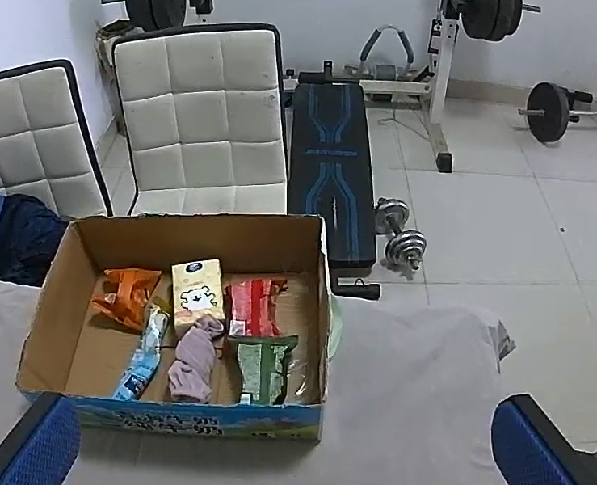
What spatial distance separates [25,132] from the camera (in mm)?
1043

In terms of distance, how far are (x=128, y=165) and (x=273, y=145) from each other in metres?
1.02

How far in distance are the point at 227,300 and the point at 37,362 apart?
0.25 meters

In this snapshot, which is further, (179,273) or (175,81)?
(175,81)

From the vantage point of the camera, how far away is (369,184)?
166.2cm

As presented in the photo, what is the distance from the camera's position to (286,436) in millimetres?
519

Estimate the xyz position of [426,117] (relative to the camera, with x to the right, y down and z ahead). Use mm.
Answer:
(583, -569, 2185)

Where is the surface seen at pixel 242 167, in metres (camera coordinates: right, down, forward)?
(-0.138, -0.186, 1.236)

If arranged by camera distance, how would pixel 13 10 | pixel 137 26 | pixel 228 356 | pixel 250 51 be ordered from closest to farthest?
pixel 228 356
pixel 250 51
pixel 13 10
pixel 137 26

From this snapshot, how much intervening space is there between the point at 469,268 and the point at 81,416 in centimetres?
138.0

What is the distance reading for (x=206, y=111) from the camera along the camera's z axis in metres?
1.14

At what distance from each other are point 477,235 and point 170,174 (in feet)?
3.54

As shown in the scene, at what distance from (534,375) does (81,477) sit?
1275 mm

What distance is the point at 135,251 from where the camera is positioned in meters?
0.66

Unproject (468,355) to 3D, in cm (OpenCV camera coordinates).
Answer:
(21.6, 14.2, 60.0)

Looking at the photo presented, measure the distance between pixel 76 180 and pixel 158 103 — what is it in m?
0.28

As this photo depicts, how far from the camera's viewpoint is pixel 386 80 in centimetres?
215.1

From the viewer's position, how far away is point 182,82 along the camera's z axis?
3.586 ft

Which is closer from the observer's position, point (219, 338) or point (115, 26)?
point (219, 338)

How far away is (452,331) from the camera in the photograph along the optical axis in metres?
0.62

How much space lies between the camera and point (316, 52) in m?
2.13

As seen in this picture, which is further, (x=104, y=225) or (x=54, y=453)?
(x=104, y=225)

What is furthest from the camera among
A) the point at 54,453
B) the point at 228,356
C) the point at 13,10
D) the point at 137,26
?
the point at 137,26
